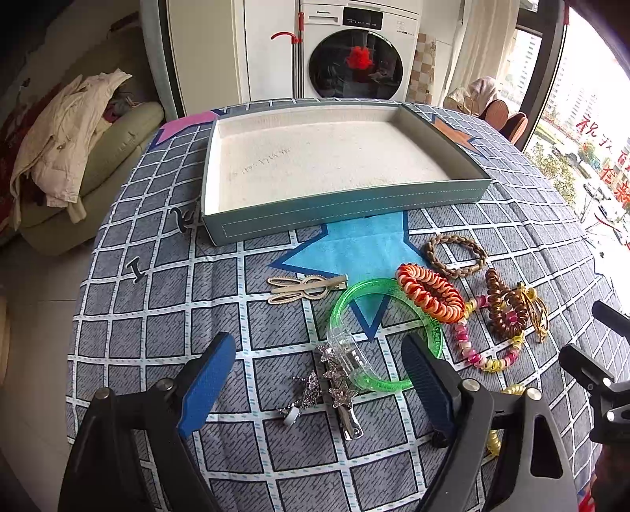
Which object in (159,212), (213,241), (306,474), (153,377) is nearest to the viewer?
(306,474)

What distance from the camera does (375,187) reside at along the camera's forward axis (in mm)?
177

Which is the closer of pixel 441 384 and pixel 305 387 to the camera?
pixel 441 384

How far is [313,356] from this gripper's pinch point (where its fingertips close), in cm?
2.3

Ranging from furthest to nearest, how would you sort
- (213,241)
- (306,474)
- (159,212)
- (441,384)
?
(159,212) > (213,241) > (306,474) > (441,384)

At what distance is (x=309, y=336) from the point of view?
5.93 inches

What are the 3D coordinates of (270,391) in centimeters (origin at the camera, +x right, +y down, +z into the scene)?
(-2.8, 7.2, 13.0)

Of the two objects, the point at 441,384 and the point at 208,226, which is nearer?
the point at 441,384

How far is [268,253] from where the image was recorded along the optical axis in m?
0.184

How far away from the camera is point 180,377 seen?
0.072 m

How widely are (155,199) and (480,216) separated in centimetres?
36.8

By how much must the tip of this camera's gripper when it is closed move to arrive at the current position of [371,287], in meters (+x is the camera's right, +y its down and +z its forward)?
(0.036, -0.023, 0.030)

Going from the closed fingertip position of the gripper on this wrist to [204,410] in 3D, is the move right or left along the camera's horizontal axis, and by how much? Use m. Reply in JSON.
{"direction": "left", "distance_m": 0.041}

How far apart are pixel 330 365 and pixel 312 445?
51 mm

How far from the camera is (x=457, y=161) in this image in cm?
25.0

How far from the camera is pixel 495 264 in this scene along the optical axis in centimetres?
18.6

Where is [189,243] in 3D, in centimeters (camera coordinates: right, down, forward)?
(-11.0, -2.3, 18.7)

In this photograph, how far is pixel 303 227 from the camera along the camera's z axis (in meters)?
0.197

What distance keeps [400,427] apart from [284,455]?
0.071 metres

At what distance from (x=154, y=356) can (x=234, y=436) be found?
0.265ft

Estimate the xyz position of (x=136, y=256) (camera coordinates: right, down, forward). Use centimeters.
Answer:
(-17.2, -1.3, 18.4)

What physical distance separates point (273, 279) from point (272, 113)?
0.252 meters

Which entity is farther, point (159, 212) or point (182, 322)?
point (159, 212)

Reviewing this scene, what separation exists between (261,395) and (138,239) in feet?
0.631

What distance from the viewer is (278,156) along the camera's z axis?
255 mm

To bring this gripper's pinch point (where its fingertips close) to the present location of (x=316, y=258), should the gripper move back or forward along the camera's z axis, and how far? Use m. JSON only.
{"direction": "forward", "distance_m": 0.052}

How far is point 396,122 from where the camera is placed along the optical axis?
0.334 meters
